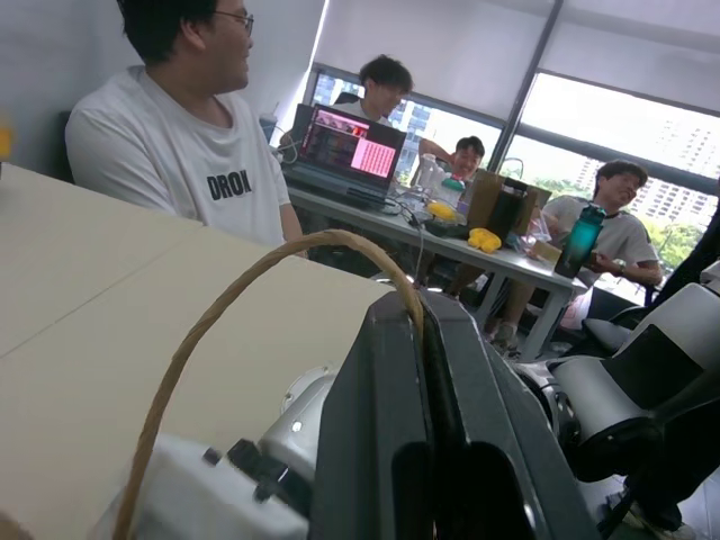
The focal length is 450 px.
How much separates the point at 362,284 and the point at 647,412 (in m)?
0.463

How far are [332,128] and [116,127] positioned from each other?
736 mm

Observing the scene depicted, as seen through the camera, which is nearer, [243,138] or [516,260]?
[243,138]

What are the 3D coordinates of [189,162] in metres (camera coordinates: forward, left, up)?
(0.845, 0.326, 0.209)

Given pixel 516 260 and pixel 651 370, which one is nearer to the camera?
pixel 651 370

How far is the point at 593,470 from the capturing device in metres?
0.295

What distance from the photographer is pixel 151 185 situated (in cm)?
77.9

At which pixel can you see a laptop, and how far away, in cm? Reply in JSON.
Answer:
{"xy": [343, 152], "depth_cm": 138.0}

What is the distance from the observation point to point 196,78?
850 mm

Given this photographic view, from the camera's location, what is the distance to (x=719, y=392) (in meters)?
0.274

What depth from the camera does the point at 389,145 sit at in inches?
53.12

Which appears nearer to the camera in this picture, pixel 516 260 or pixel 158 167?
pixel 158 167

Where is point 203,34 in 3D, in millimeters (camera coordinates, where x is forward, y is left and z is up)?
(812, 290, 439)

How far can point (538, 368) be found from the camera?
0.331m

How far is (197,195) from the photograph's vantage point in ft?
2.804

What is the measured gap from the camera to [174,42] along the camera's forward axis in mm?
811

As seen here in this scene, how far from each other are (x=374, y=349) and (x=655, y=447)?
12.12 inches

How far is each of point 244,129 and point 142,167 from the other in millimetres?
271
